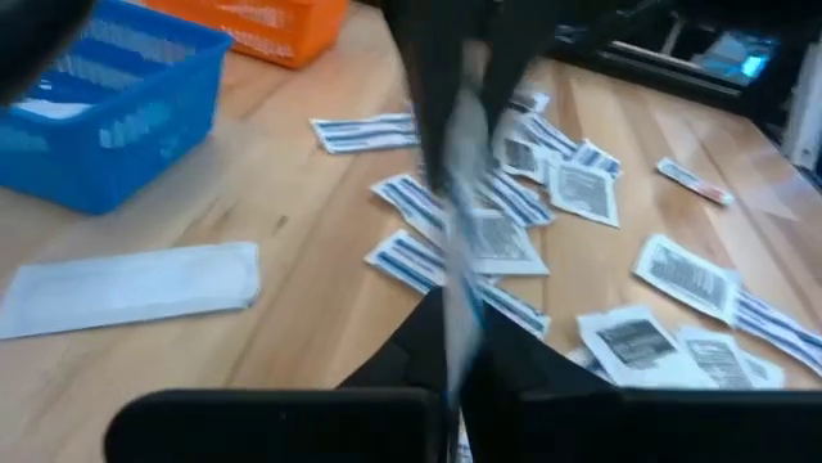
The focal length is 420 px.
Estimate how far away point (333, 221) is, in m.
0.222
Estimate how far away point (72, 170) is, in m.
0.166
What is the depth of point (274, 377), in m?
0.154
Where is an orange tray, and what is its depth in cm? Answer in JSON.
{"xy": [284, 31], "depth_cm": 31.7}
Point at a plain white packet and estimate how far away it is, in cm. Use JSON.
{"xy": [100, 291], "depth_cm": 16.4}
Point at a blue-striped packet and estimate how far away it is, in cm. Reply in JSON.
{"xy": [518, 201], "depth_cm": 26.7}
